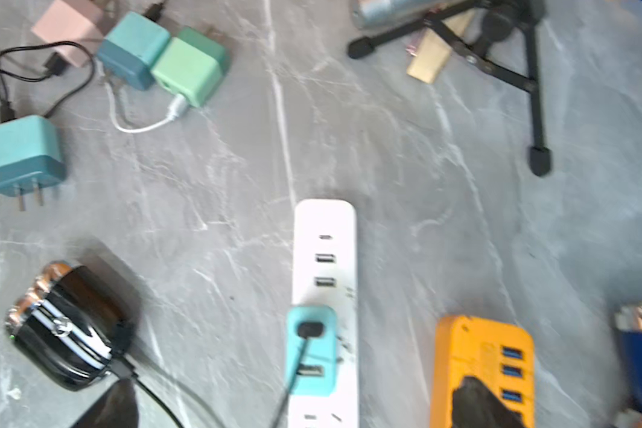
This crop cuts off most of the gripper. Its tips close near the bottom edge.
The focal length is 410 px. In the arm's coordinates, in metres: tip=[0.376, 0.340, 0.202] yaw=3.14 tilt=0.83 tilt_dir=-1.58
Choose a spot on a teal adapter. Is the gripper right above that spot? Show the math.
Teal adapter: pixel (25, 160)
Spot straight below the gripper: (298, 366)
Offset right in the image ~ -0.190 m
Offset up in the image ~ 0.119 m
Image right, in the arm's axes = (cos(yaw), sin(yaw)) = (cos(3.14), sin(3.14)) = (-1.000, 0.002)
Image up, in the arm's axes = (-sin(yaw), cos(yaw)) = (-0.002, -1.000)
Move = offset right * image right + offset up * image up = -0.190 * (-1.000, 0.002) + 0.119 * (-0.002, -1.000) = (0.190, -0.119) m
New position = tip + move = (0.376, 0.340) + (0.190, -0.119) = (0.566, 0.221) m
Length of the move = sqrt(0.190**2 + (-0.119)**2) = 0.224 m
Lined up (within 0.02 m)? 0.224 >= 0.02, so no
